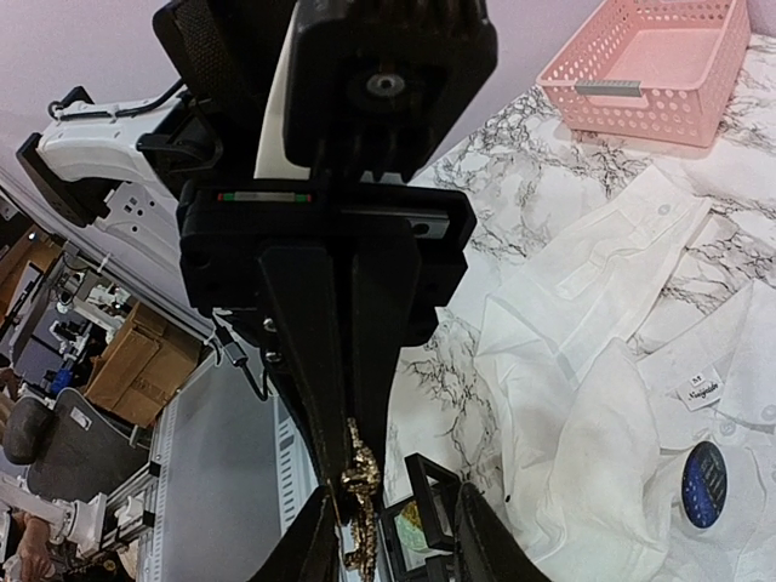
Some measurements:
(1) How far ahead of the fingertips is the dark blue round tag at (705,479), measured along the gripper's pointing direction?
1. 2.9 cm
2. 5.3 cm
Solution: 1
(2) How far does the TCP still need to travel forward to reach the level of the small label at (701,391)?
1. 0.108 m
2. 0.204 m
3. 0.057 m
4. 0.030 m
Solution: 1
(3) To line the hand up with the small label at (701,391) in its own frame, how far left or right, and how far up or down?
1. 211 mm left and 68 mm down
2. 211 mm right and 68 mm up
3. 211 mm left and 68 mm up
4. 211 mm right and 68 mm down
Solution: 4
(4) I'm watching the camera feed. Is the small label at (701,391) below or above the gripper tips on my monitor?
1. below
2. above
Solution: 2
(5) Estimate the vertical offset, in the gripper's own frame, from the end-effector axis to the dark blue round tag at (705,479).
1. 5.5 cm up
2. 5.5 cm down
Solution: 2
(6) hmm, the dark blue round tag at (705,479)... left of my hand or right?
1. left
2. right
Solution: 2
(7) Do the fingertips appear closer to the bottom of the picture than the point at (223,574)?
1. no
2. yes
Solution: 1
